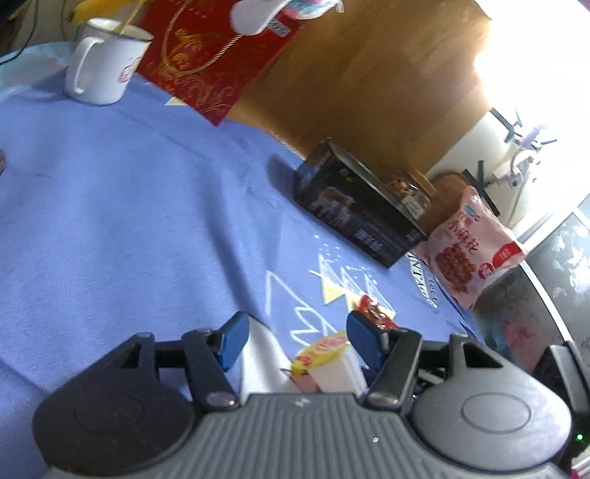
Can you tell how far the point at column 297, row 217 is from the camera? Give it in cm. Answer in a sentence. In camera coordinates, the point at column 297, row 217 has a depth of 33.3 centimetres.
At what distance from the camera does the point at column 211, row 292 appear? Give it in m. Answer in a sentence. Looking through the camera, the point at column 211, row 292 is about 0.180 metres away.
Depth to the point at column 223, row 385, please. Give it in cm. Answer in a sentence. The point at column 223, row 385 is at a depth of 6.4 centimetres.
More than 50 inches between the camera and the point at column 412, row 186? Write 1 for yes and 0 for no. 0
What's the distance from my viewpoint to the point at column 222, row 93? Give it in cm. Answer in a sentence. The estimated depth of the point at column 222, row 93 from the camera is 33.3 centimetres.
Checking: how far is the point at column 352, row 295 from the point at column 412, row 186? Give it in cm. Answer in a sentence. The distance of the point at column 352, row 295 from the point at column 412, row 186 is about 31.8 centimetres.
